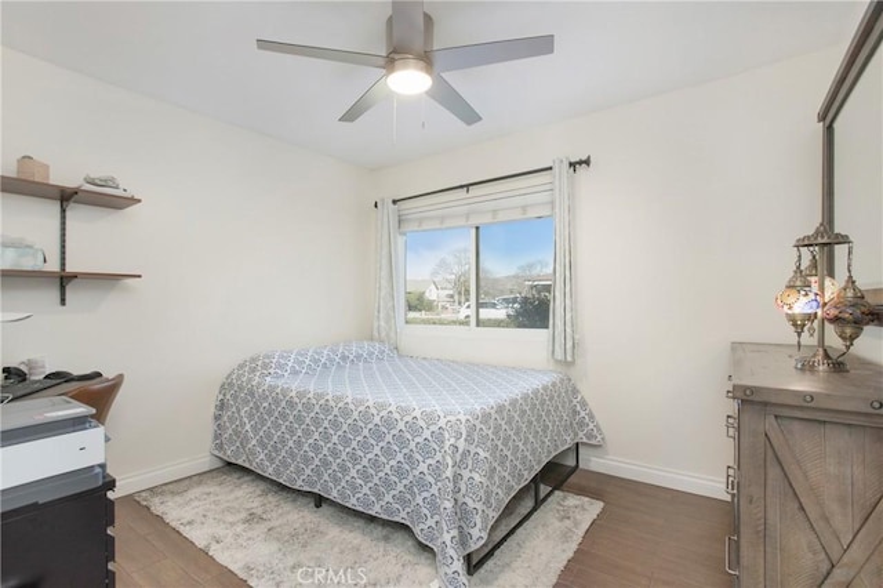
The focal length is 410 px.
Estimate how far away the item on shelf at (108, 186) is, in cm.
235.8
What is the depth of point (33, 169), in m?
2.17
